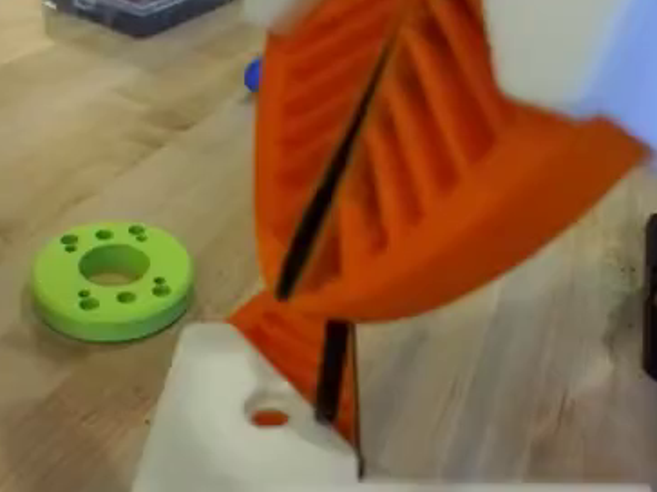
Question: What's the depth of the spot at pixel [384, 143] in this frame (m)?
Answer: 0.124m

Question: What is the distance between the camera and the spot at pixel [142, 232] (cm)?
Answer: 41.7cm

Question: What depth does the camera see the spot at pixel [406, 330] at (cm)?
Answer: 40.8cm

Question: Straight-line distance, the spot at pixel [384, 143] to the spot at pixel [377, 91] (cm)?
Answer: 1.2cm

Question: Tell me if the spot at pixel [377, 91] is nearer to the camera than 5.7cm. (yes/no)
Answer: no

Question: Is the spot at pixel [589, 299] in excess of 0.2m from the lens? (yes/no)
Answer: yes

